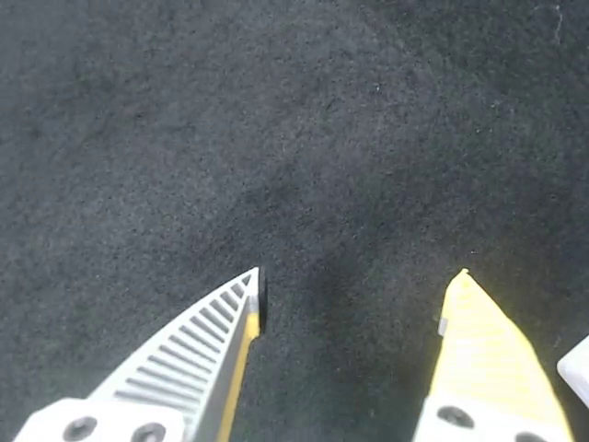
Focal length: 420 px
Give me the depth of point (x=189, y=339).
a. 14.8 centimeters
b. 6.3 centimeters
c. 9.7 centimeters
c

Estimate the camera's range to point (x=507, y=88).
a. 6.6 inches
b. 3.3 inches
a

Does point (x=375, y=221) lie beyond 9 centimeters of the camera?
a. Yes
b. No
a

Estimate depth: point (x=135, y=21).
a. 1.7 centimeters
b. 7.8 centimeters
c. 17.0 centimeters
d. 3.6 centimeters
c

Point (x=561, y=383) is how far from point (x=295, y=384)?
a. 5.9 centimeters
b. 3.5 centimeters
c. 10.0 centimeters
c

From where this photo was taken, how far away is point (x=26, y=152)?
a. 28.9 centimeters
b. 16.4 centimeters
b

